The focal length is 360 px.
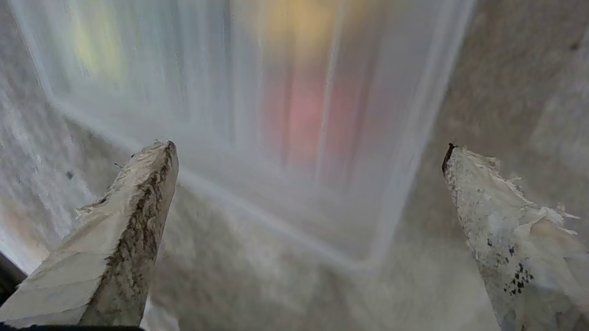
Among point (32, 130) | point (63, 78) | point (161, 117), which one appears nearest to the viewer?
point (161, 117)

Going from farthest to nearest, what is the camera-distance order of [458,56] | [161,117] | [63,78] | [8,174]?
[8,174] → [63,78] → [161,117] → [458,56]

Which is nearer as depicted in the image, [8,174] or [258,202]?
[258,202]

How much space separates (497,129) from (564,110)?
2.8cm

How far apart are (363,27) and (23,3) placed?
0.386 m

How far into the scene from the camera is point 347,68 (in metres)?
0.215

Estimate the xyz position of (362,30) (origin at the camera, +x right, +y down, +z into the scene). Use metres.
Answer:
(0.037, -0.075, 0.201)

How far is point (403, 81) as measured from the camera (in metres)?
0.201

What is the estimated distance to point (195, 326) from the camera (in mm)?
511

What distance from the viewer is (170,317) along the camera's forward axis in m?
0.547

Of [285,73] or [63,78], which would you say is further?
[63,78]

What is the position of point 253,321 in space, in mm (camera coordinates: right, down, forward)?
(-50, 183, 411)

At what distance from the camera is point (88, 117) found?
40.8 cm

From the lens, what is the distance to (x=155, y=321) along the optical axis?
1.945 ft

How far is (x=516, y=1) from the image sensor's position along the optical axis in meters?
0.161

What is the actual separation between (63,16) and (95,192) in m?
0.242

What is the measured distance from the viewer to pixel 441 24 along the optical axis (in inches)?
7.10

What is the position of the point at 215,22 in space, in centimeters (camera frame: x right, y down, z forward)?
(-5.6, -10.0, 25.2)

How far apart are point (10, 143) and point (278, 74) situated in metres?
0.598

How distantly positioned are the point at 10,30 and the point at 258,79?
1.205 feet

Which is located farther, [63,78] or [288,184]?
[63,78]

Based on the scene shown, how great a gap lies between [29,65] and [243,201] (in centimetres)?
33.7

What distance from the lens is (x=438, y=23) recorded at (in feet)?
0.591
